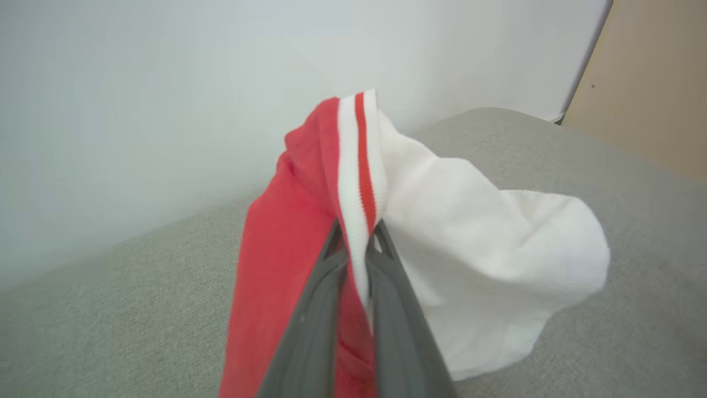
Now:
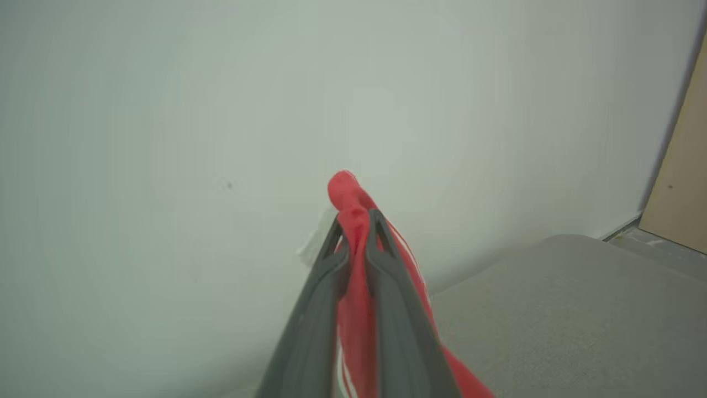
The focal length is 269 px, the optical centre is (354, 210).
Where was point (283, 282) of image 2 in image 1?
[135, 126]
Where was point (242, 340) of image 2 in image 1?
[90, 203]
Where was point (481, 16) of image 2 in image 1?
out of view
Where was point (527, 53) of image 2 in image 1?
out of view
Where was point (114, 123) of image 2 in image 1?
out of view
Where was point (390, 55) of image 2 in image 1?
out of view
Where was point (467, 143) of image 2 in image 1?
out of view
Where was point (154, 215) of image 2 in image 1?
out of view
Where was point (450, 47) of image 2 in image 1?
out of view
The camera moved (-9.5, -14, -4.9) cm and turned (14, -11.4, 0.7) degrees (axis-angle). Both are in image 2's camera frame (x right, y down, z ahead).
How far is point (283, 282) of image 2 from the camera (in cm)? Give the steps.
Match in image 1: (135, 126)
Lens distortion: too large to triangulate
Estimated depth ≈ 46.4 cm
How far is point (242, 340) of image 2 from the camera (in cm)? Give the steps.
Match in image 1: (90, 203)
Lens distortion: too large to triangulate
Estimated depth ≈ 46.8 cm
